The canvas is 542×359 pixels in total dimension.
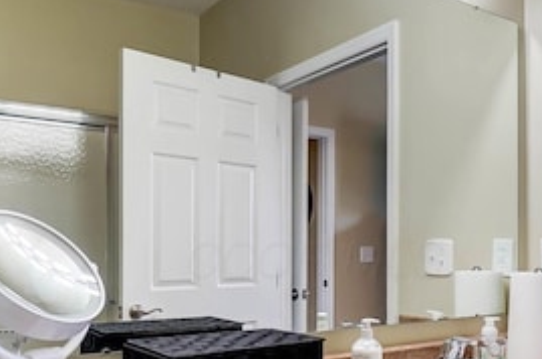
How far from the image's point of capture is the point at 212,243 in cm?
120

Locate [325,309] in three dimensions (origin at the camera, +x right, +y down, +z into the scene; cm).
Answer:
(12, 30, 132)

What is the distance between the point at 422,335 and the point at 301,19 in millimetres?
809

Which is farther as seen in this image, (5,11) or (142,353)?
(5,11)

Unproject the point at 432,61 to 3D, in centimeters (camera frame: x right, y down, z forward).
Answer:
(43, -30, 161)

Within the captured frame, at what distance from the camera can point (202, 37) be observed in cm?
124

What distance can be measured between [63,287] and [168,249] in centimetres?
35

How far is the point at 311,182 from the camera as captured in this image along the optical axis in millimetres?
1373

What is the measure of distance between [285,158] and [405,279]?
1.52ft

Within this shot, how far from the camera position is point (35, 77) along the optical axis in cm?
105

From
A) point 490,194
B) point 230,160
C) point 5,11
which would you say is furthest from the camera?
point 490,194

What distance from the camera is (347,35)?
150 centimetres

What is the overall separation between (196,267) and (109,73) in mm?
387

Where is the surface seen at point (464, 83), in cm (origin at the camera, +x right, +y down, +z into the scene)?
(54, -26, 167)

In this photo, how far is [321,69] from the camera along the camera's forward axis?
1.45m

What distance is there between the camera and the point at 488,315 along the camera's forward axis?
158cm

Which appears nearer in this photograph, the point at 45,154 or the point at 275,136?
the point at 45,154

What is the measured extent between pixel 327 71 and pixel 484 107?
524mm

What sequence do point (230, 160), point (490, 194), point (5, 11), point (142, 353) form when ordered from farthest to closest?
point (490, 194) > point (230, 160) > point (5, 11) > point (142, 353)

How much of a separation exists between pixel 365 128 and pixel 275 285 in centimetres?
48

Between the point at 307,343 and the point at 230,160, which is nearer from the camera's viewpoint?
the point at 307,343

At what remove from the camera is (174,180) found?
119 cm

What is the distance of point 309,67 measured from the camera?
1.42 metres
